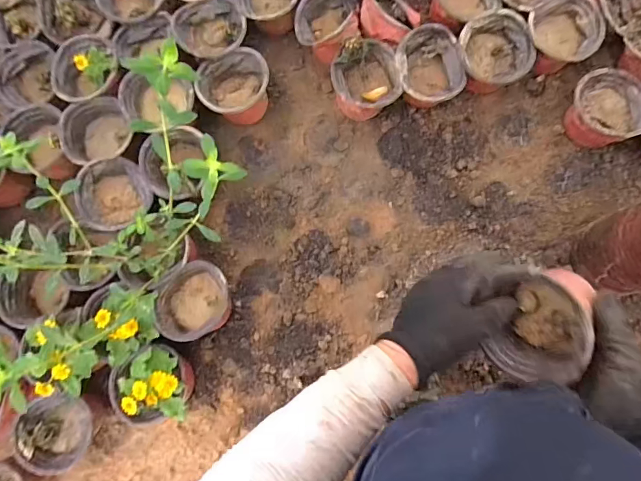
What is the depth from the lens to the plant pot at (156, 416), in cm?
54.0
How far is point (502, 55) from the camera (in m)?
0.55
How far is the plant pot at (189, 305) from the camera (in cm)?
56.0
